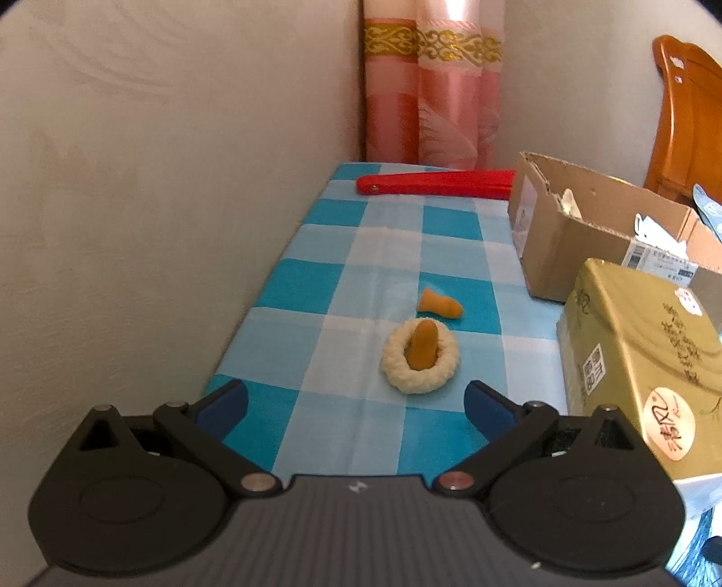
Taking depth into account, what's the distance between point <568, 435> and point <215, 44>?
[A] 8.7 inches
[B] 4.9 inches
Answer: A
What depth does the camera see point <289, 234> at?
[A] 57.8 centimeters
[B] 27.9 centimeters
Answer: B
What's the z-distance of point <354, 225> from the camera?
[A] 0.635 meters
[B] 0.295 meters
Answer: B
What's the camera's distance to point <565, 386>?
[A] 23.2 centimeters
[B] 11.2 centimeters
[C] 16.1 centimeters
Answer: C
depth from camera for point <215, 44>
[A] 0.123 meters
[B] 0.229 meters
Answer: A
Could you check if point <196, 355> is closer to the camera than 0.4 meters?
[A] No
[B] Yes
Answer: B
